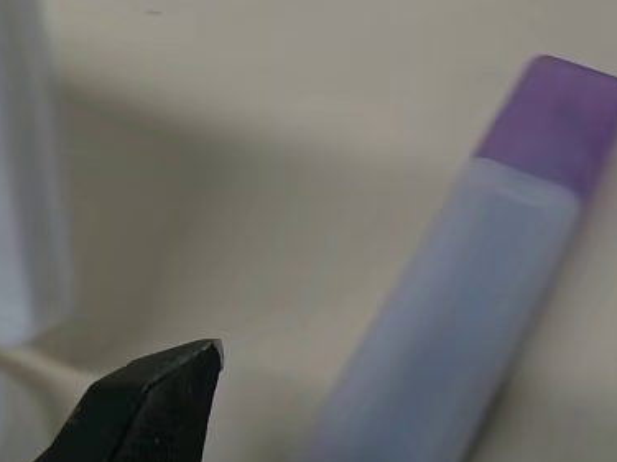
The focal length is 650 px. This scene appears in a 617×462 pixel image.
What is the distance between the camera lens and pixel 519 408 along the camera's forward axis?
11.6cm

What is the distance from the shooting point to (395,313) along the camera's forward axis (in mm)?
120

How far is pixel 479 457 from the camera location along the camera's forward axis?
0.363 ft

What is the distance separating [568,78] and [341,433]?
0.098 m

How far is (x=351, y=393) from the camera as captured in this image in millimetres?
111

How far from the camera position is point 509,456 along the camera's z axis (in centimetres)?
11.0

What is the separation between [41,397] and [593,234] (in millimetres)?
119

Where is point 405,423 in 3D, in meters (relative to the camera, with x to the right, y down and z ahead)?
(0.016, 0.032, 0.105)

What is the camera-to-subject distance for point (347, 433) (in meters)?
0.105

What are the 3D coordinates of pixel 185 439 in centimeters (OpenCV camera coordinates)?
(-1.6, 2.8, 8.7)

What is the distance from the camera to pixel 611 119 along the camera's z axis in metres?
0.141

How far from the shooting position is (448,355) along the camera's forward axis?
112mm

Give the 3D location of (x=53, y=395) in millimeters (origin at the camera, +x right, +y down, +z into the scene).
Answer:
(-49, 32, 127)

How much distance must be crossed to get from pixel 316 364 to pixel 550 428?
0.046 metres

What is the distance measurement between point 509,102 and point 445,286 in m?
0.054

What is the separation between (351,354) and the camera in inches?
5.00

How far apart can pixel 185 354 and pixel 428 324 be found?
0.147 feet
